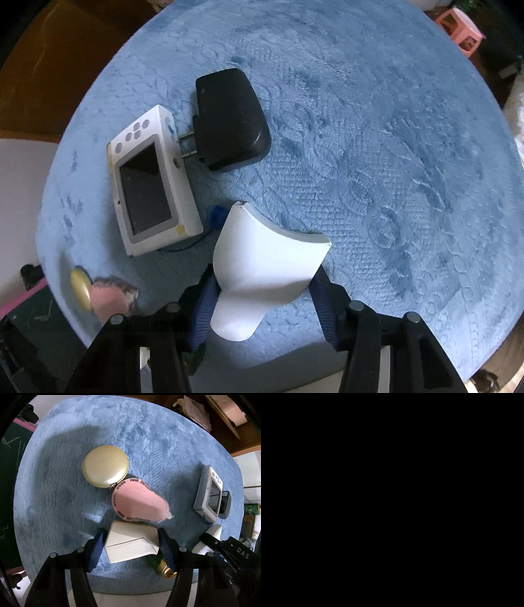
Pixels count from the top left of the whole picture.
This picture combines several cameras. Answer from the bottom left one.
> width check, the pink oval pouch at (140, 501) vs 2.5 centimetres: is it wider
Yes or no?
Yes.
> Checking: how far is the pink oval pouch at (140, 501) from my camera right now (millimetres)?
108 millimetres.
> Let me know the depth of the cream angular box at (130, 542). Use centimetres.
9.7 centimetres.
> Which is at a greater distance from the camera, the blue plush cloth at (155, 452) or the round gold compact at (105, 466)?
The blue plush cloth.
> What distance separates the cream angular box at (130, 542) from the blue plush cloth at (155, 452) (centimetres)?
12.0 centimetres.
